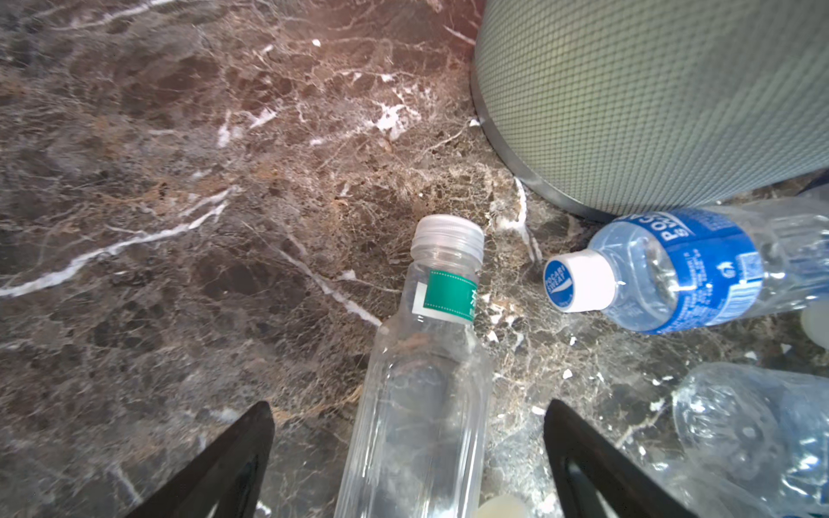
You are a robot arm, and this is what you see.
> Lateral shift needed to align the end effector with the Pocari bottle seen at (683, 268)? Answer in inches. Roughly is fine.
right by 5
> Lateral shift needed to align the end effector with the pale ribbed bottle cap seen at (444, 231)? Answer in inches. Roughly is fine.
right by 1
> For this image, determine the depth of the pale ribbed bottle cap seen at (444, 231). Answer in inches. Roughly is fine.
6
> am I lined up on the white-capped bottle seen at (416, 450) to within 1.5 inches
True or false?
false
